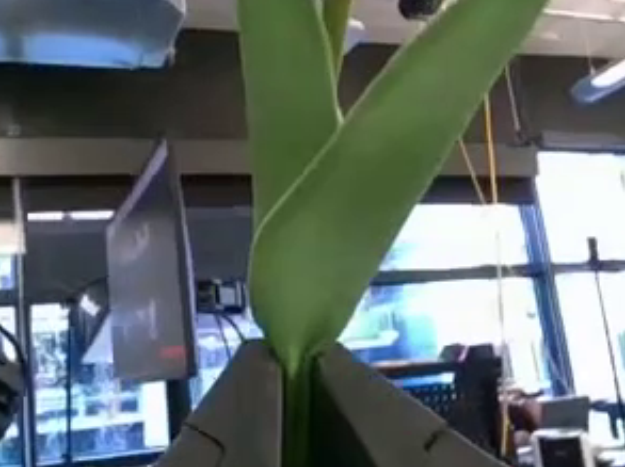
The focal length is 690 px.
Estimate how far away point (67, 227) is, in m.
3.392
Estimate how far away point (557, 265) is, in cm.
392.9
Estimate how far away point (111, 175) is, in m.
3.437
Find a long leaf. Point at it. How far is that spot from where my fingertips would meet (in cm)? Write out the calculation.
Where the fingertips would meet: at (314, 369), depth ≈ 10.9 cm
Long leaf: at (286, 69), depth ≈ 10.6 cm
Ahead = object depth - fingertip depth = 10.6 - 10.9 = -0.3 cm
Right of the fingertips ≈ -0.4 cm
Down from the fingertips ≈ -4.6 cm
Total distance = √(ahead² + right² + down²) = √((-0.3)² + (-0.4)² + (-4.6)²) = 4.6 cm
